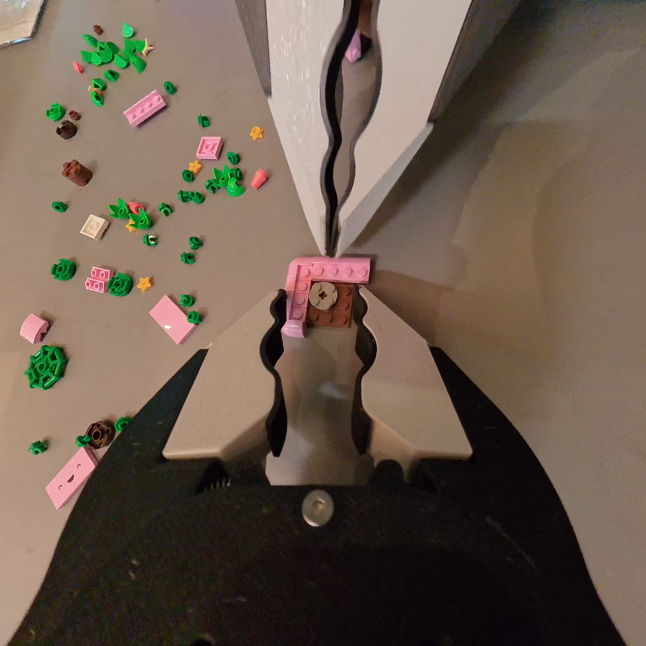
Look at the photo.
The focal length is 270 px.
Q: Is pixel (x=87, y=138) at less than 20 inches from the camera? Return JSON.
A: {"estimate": true}
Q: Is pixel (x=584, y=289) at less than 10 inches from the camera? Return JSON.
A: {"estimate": true}
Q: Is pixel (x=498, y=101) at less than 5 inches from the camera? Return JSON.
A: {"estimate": false}
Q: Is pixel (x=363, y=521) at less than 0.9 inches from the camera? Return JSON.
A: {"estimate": false}
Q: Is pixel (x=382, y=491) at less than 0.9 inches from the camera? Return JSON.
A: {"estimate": false}
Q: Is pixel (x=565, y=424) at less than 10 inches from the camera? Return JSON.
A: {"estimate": true}
